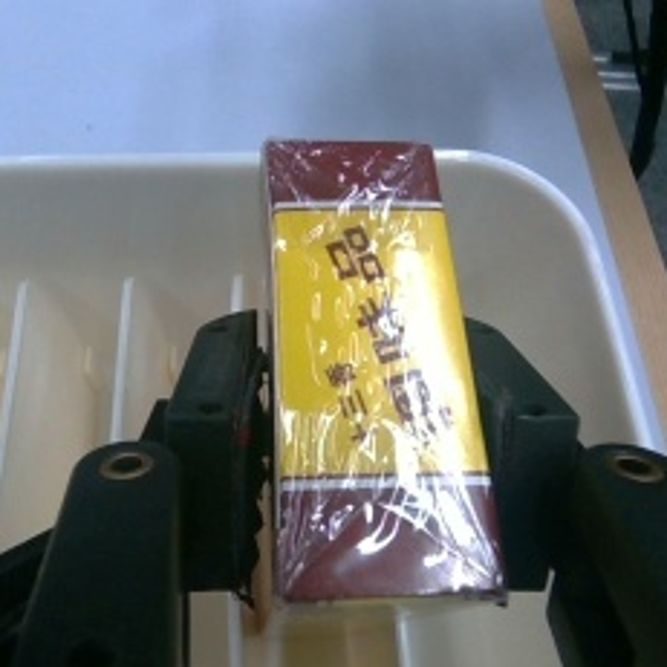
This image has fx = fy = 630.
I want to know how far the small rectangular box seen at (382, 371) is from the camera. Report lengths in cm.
6.3 cm.

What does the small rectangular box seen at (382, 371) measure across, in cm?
2.0 cm.

